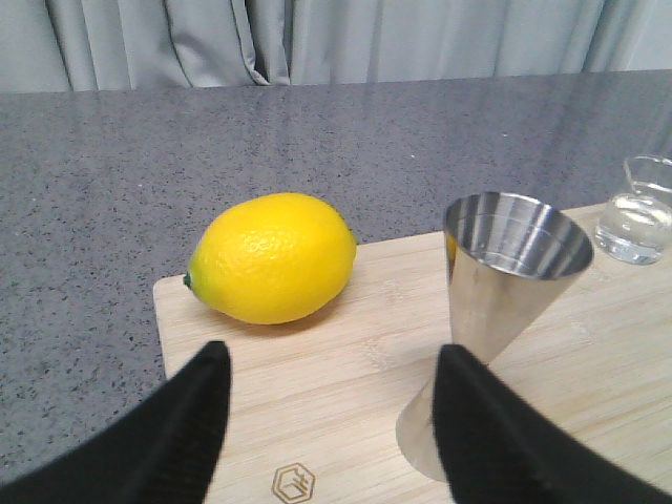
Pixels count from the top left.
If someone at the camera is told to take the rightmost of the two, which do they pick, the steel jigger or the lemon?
the steel jigger
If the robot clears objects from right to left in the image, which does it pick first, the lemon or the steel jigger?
the steel jigger
